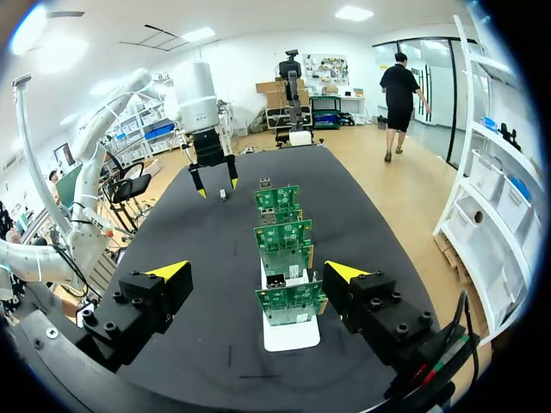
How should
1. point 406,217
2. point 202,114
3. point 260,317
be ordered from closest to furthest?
point 260,317 < point 202,114 < point 406,217

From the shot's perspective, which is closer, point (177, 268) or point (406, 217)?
point (177, 268)

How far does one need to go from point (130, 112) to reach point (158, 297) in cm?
543.7

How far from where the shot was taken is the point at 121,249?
3.301 ft

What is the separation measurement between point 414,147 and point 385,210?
2215 millimetres

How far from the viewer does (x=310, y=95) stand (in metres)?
3.562

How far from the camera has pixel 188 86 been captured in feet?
1.103

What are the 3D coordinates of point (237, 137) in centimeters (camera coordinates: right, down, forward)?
(-61.1, -142.1, 382.3)

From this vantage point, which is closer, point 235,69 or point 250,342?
point 250,342

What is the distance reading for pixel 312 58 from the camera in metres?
3.064

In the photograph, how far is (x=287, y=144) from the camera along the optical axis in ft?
8.949

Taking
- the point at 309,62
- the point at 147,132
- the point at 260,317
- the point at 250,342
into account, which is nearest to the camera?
the point at 250,342

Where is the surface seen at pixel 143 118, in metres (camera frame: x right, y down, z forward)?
(-3.152, -2.163, 3.588)

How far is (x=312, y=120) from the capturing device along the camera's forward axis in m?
3.483

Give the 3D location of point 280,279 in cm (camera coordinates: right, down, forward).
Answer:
(1.2, 6.3, 13.8)

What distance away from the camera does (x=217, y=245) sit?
38.6cm

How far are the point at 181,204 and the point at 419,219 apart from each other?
1.776 metres

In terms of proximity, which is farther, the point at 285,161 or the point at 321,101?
the point at 321,101

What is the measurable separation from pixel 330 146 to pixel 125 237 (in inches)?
122.38

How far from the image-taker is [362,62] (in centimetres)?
294.1

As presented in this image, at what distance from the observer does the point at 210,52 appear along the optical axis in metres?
2.918

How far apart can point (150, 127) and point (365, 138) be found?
197.63 inches

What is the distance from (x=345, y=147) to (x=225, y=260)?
2803 millimetres
